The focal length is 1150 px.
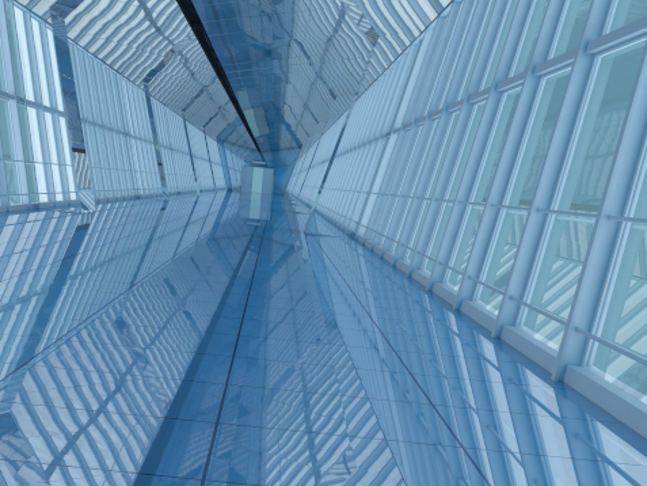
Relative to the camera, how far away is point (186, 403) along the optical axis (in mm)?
5679

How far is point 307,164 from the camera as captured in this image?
64.2 metres

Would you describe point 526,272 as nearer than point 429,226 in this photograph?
Yes

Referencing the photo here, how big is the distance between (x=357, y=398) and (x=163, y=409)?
116 cm

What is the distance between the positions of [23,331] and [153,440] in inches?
108

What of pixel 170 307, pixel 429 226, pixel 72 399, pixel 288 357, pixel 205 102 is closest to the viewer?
pixel 72 399

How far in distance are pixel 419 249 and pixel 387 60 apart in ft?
36.2

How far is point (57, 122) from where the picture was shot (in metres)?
25.7

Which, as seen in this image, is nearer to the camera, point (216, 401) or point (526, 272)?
point (216, 401)

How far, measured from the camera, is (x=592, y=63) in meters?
9.57

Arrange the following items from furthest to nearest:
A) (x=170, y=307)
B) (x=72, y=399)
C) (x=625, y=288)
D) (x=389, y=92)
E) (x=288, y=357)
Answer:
(x=389, y=92)
(x=625, y=288)
(x=170, y=307)
(x=288, y=357)
(x=72, y=399)

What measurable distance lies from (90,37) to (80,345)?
25101 millimetres

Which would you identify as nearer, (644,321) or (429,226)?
(429,226)

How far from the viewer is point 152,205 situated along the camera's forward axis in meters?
36.6

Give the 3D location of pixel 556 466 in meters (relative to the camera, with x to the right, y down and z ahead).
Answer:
(0.91, 0.80, 5.21)

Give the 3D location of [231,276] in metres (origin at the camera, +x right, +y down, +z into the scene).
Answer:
(-0.97, 0.32, 12.94)

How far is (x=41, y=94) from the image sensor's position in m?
25.7

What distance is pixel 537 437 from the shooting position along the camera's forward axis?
5.77 m

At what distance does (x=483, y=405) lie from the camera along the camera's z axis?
6481 millimetres

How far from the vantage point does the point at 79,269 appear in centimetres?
1196

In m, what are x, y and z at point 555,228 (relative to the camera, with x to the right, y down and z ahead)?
(3.91, -0.29, 20.95)

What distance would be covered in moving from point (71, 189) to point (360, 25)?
7.29 m

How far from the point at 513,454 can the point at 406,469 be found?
673mm
